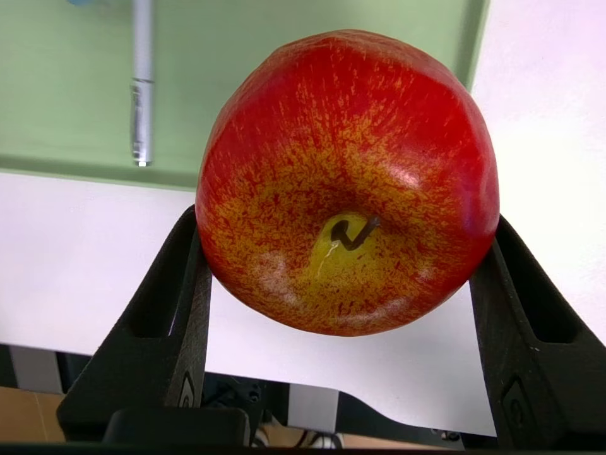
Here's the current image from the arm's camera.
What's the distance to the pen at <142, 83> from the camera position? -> Maybe 216 mm.
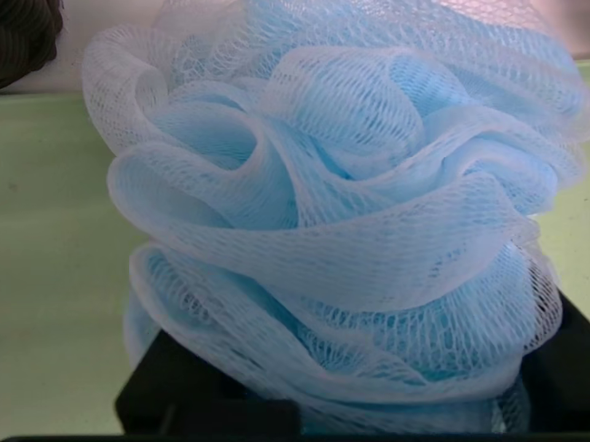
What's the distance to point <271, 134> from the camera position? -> Maybe 82 mm.
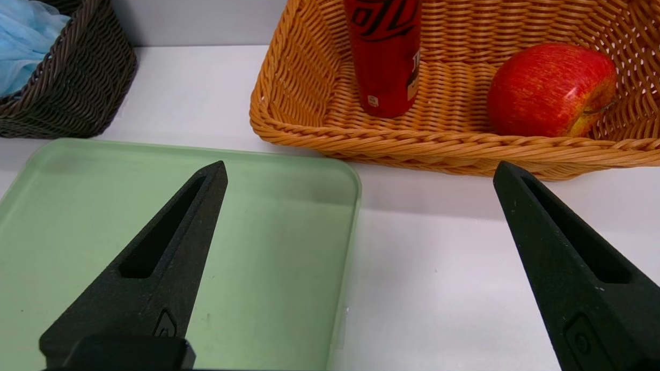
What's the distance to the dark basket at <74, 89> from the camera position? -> Maybe 359 mm.
